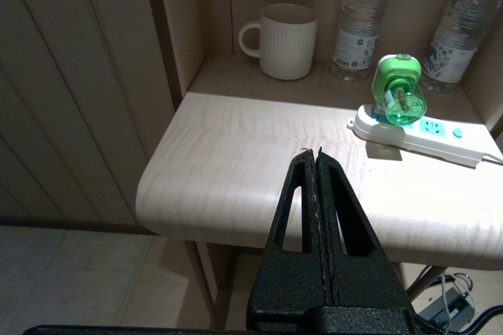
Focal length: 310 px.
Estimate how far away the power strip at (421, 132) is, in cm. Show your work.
True size ≈ 16.1 cm
Edges: (355, 116), (479, 147)
Apparent size = sqrt((479 - 355)^2 + (147 - 116)^2) = 128 px
Distance = focal length * true size / apparent size = 310 * 16.1 / 128 = 39.0 cm
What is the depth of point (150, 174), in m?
0.361
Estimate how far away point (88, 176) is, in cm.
94.4
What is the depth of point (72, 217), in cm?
113.2
